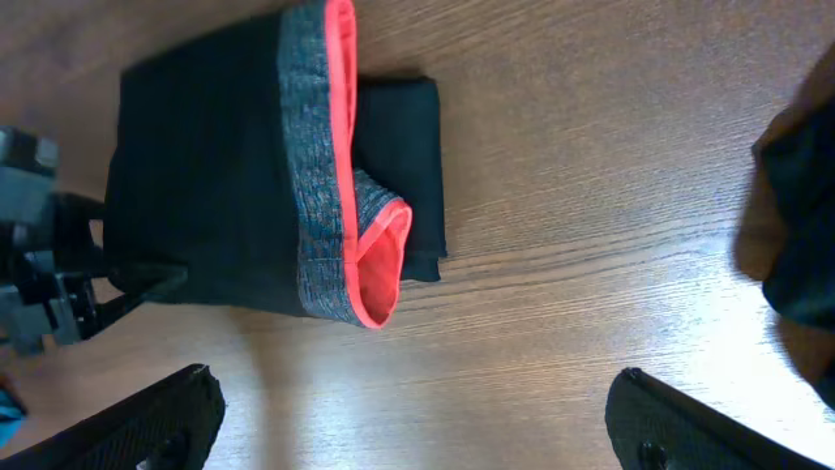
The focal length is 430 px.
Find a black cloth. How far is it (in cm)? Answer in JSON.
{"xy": [799, 157], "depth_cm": 24.7}
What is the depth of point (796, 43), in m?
0.241
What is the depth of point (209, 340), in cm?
41.7
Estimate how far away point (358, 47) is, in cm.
30.3
